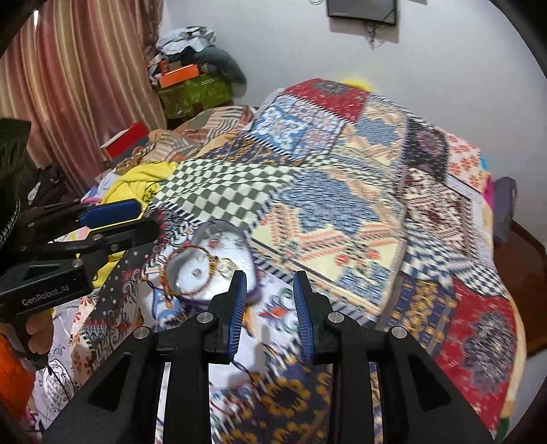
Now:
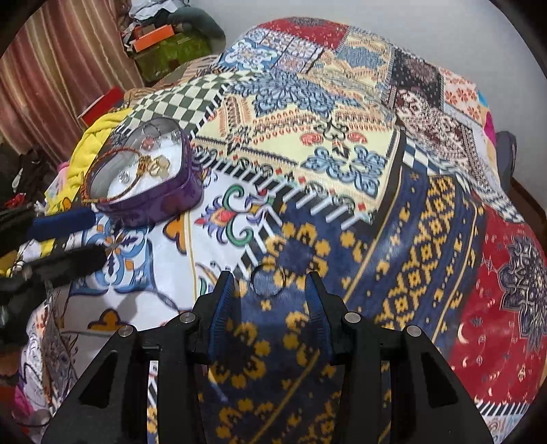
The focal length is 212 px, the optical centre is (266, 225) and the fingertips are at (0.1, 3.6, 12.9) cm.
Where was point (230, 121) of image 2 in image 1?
[281, 232]
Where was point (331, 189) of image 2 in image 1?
[353, 301]
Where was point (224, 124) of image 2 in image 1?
[275, 233]
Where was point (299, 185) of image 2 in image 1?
[333, 297]
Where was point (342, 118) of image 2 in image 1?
[364, 237]
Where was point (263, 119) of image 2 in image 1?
[307, 236]
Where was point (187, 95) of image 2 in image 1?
[239, 192]
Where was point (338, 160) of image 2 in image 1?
[359, 278]
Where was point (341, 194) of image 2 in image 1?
[359, 305]
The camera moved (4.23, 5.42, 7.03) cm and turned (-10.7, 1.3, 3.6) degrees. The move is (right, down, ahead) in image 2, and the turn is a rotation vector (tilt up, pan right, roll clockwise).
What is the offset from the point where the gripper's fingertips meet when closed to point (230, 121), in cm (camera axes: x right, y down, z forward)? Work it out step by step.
In image 1: (281, 232)
Lens distortion: too large to triangulate
Depth by eye ≈ 16.9 cm
Right of the camera ≈ -3.2 cm
Down from the camera ≈ -9.3 cm
Offset = (right, down, depth) - fingertips = (-3.2, -9.3, 16.9) - (0.1, 3.6, 12.9) = (-3.3, -12.9, 4.0) cm
Is that point where the fingertips would close? no
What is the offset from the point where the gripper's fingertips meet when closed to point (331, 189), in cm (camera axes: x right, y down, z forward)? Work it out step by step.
In image 1: (353, 301)
Lens distortion: too large to triangulate
Depth by eye ≈ 12.2 cm
Right of the camera ≈ 3.9 cm
Down from the camera ≈ -2.2 cm
Offset = (right, down, depth) - fingertips = (3.9, -2.2, 12.2) - (0.1, 3.6, 12.9) = (3.8, -5.8, -0.7) cm
Is that point where the fingertips would close? no
